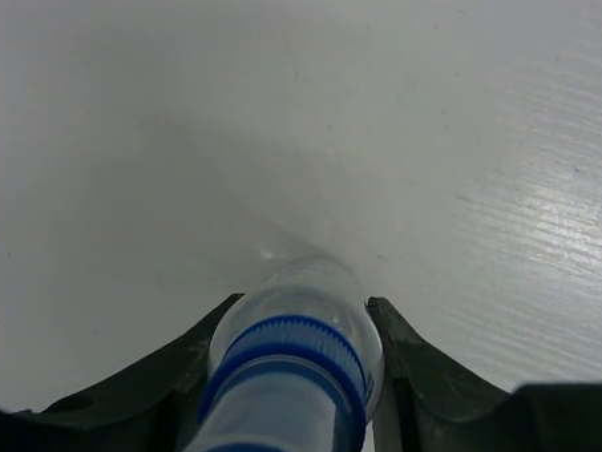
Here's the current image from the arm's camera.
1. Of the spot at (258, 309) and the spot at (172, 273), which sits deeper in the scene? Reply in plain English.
Between the spot at (258, 309) and the spot at (172, 273), the more distant from the lens is the spot at (172, 273).
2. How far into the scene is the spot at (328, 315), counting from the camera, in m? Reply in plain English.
The distance from the camera to the spot at (328, 315) comes out to 0.086 m.
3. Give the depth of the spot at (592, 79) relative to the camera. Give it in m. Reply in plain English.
The spot at (592, 79) lies at roughly 0.150 m from the camera.
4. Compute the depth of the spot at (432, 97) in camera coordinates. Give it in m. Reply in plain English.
The spot at (432, 97) is at a depth of 0.159 m.
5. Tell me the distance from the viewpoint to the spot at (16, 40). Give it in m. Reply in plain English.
The spot at (16, 40) has a depth from the camera of 0.180 m.
